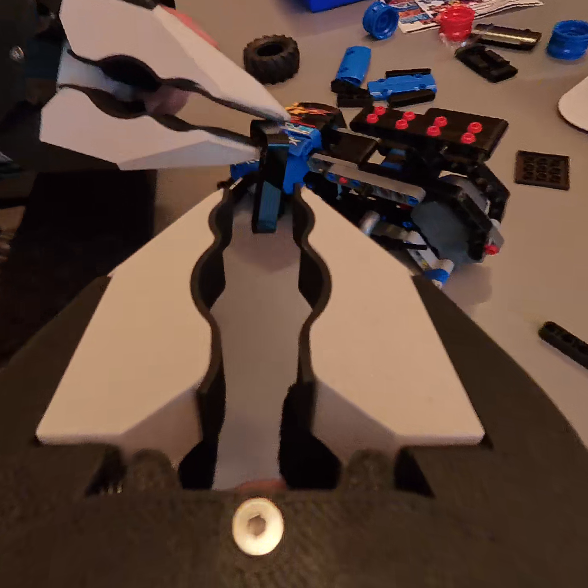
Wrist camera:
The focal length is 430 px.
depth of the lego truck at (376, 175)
225mm

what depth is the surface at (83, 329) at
79mm

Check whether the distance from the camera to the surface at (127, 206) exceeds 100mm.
yes

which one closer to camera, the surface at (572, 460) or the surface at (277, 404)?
the surface at (572, 460)

